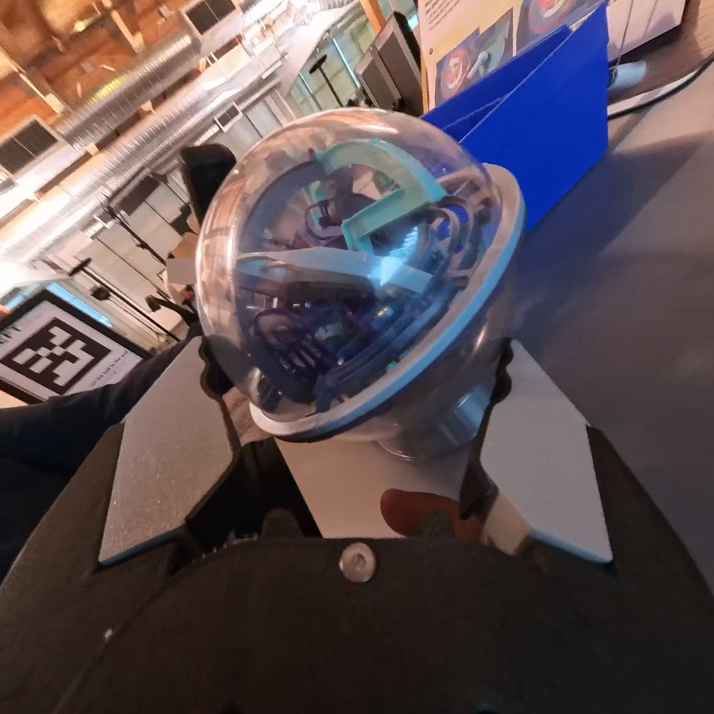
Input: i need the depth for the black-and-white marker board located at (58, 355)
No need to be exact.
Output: Around 76 cm
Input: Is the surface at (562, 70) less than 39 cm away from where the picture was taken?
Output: Yes
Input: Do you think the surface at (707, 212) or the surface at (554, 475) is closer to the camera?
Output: The surface at (554, 475)
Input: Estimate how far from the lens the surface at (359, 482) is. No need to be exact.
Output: Around 20 cm
